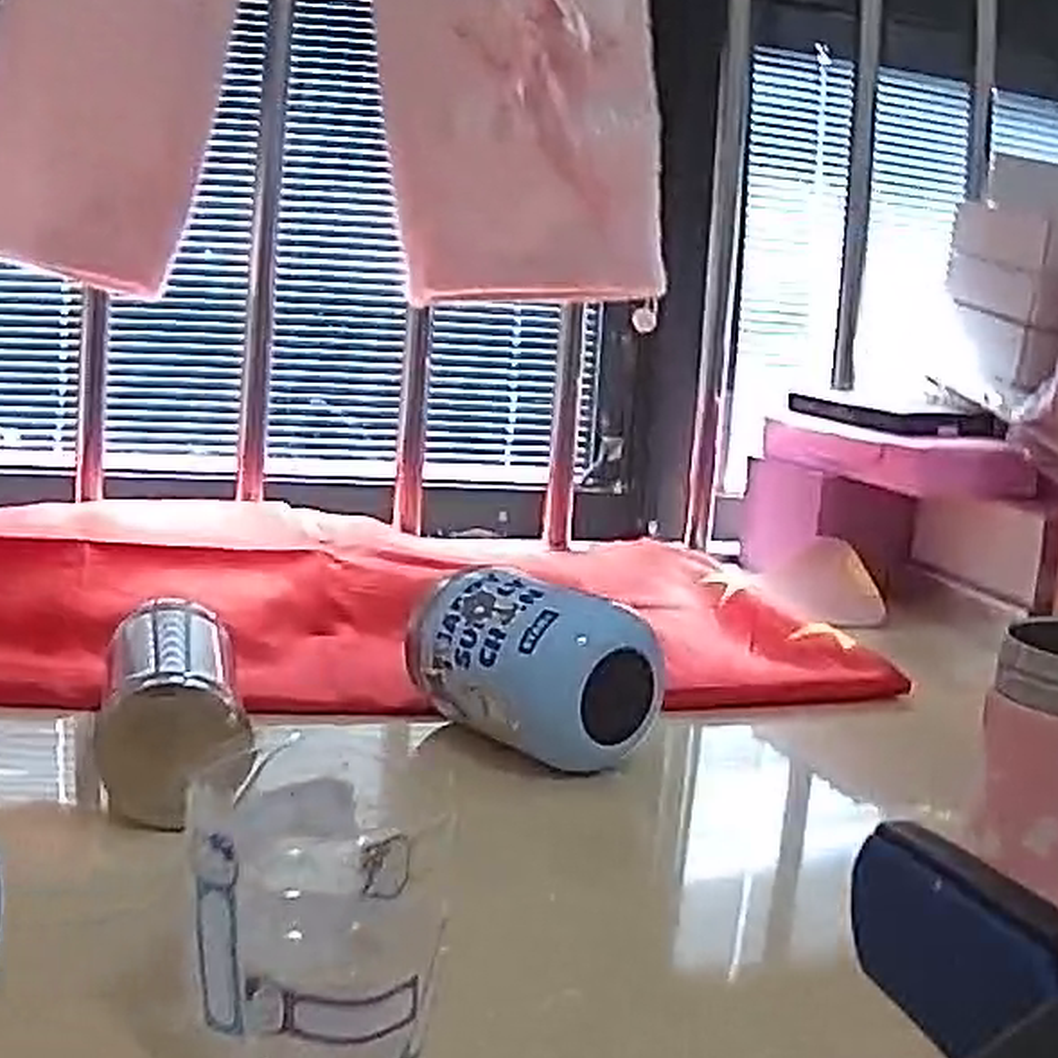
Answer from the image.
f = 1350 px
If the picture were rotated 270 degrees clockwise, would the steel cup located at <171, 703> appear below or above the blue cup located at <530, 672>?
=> below
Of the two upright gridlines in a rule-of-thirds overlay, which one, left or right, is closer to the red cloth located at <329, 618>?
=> left
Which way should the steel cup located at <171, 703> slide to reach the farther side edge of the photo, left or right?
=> right
